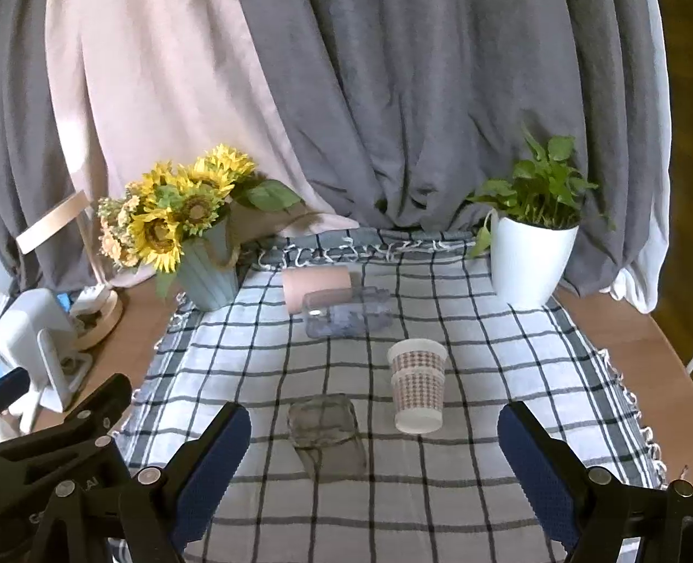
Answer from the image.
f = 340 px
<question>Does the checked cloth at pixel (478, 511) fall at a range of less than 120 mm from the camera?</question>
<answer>No</answer>
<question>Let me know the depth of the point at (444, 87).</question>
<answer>423 mm</answer>
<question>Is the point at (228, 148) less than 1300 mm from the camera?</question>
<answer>Yes</answer>
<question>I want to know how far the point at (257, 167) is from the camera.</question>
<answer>560 mm</answer>
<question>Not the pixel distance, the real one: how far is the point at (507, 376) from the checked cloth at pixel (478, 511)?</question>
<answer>186 mm</answer>
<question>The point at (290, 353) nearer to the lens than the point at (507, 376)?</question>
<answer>No</answer>
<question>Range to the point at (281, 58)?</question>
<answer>456 mm</answer>
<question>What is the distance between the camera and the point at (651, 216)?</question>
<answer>379 mm</answer>
